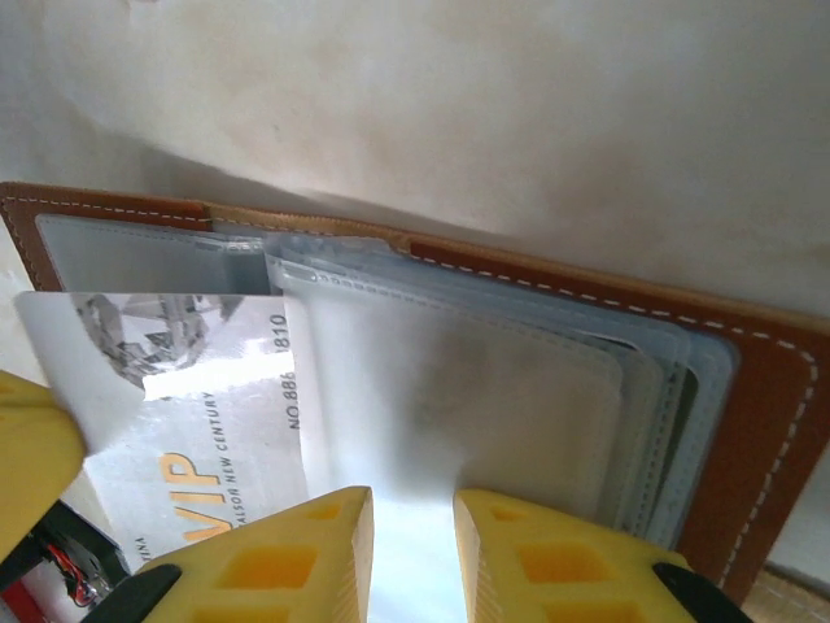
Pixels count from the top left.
To line the gripper up with the pale credit card at (169,403), it needs to move 0.05 meters to the left.
I need to move sideways to line up with the card holder at (765,428), and the move is 0.04 meters to the right.
To line the gripper up with the card holder at (765,428) in its own frame, it must move 0.03 meters up.
